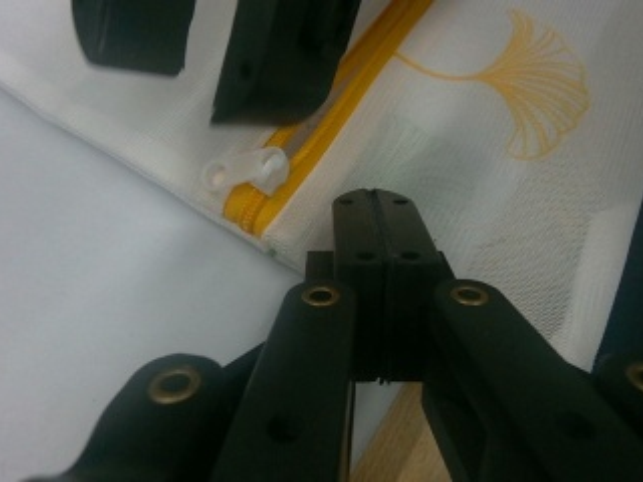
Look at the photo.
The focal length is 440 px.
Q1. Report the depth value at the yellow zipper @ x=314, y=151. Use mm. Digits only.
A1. 123

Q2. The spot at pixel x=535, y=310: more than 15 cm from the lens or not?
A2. No.

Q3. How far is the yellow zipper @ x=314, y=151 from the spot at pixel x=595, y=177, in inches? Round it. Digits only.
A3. 3

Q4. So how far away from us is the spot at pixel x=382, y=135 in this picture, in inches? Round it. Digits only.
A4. 5

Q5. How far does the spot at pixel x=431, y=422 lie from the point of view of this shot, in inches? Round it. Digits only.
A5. 3

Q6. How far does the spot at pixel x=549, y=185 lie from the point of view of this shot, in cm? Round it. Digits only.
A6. 12

